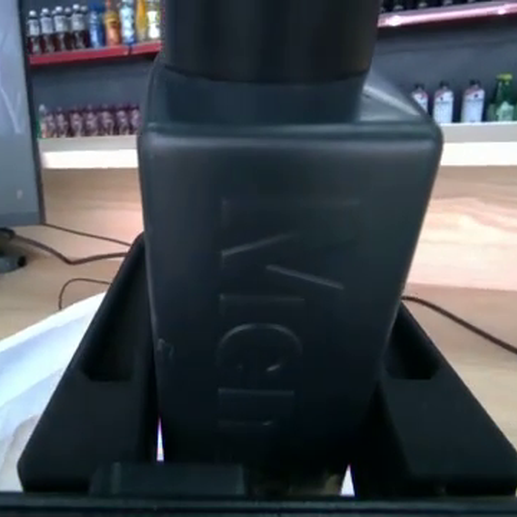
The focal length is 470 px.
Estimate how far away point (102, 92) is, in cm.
212.2
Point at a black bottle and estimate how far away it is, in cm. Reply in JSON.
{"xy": [289, 162], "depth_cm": 5.5}
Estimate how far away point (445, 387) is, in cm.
8.0
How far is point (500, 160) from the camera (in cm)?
38.1
